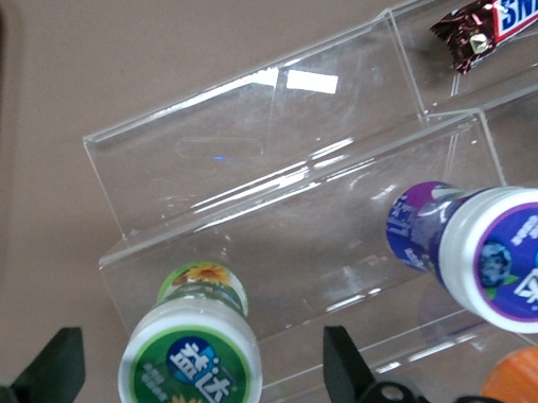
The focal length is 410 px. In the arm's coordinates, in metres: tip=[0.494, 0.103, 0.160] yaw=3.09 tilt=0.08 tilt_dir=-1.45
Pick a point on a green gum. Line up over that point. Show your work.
Green gum: at (193, 370)
Going straight down, the gripper lands at: (207, 330)
Offset right in the picture ≈ -0.005 m
Offset up in the picture ≈ -0.013 m
Picture right, in the arm's axes = (cos(yaw), sin(yaw)) = (cos(3.09), sin(3.09)) = (-0.999, 0.052)
Picture up, in the arm's axes = (-sin(yaw), cos(yaw)) = (-0.052, -0.999)
Move = offset right * picture right + offset up * picture up = -0.005 * (-0.999, 0.052) + (-0.013) * (-0.052, -0.999) = (0.006, 0.013) m
New position = tip + move = (0.494, 0.103) + (0.006, 0.013) = (0.500, 0.116) m
Distance to move = sqrt(0.006^2 + 0.013^2) = 0.014 m
Already lined up (within 0.02 m)? 0.014 < 0.02, so yes
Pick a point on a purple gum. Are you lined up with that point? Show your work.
Purple gum: at (499, 248)
Going straight down, the gripper lands at: (207, 330)
Offset right in the picture ≈ 0.109 m
Offset up in the picture ≈ 0.031 m
Picture right, in the arm's axes = (cos(yaw), sin(yaw)) = (cos(3.09), sin(3.09)) = (-0.999, 0.052)
Picture up, in the arm's axes = (-sin(yaw), cos(yaw)) = (-0.052, -0.999)
Move = offset right * picture right + offset up * picture up = 0.109 * (-0.999, 0.052) + 0.031 * (-0.052, -0.999) = (-0.111, -0.025) m
New position = tip + move = (0.494, 0.103) + (-0.111, -0.025) = (0.383, 0.078) m
Distance to move = sqrt((-0.111)^2 + (-0.025)^2) = 0.114 m
Lined up (within 0.02 m)? 0.114 >= 0.02, so no
